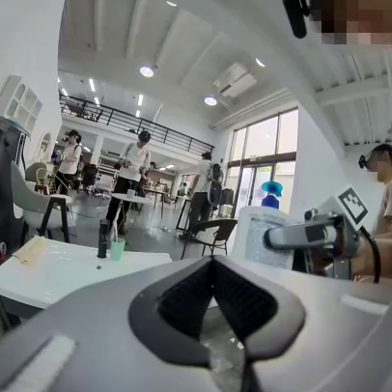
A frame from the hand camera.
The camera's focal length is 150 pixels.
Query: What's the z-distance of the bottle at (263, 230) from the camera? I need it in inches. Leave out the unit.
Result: 6.9
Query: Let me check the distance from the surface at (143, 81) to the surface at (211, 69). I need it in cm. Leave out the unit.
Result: 257.6
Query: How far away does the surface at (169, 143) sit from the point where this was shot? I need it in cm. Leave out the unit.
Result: 574.3
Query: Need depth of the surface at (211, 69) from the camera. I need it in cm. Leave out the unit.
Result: 394.3
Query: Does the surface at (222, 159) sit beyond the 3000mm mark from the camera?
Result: Yes.
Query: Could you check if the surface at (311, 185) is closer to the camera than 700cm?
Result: Yes.
